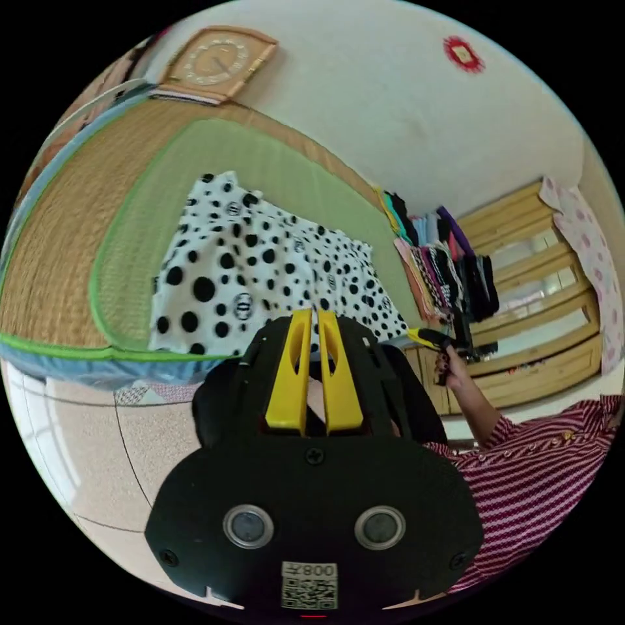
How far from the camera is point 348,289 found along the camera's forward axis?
1.850 feet

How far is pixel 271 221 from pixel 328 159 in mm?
887

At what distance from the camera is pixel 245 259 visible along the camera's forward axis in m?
0.353

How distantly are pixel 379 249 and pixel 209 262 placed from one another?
2.766 ft

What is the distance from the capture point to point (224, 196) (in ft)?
1.119

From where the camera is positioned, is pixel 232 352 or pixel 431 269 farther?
pixel 431 269

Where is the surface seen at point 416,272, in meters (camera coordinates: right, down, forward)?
(0.601, -0.267, 0.972)

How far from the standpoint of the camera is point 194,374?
27.9 cm

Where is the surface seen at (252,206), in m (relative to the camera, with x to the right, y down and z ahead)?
(-0.158, -0.279, 0.395)

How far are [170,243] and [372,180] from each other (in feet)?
5.088

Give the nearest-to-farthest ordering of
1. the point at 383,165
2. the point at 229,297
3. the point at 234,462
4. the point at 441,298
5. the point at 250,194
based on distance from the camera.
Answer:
the point at 234,462 < the point at 229,297 < the point at 250,194 < the point at 441,298 < the point at 383,165

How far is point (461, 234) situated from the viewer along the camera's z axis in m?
1.296

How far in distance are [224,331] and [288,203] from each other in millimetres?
474

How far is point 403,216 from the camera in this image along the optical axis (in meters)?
1.252

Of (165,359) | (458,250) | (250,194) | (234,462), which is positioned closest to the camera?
(234,462)

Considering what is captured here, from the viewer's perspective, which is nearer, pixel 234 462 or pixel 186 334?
pixel 234 462

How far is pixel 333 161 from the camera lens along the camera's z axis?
2.994 ft

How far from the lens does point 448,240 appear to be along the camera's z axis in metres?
1.348

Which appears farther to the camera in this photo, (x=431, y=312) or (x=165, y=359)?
(x=431, y=312)

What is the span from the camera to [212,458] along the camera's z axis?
0.142 feet

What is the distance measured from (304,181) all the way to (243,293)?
2.012 ft

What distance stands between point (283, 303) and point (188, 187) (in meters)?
0.377

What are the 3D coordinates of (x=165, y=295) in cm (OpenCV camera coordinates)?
(-21.8, -3.2, 20.9)
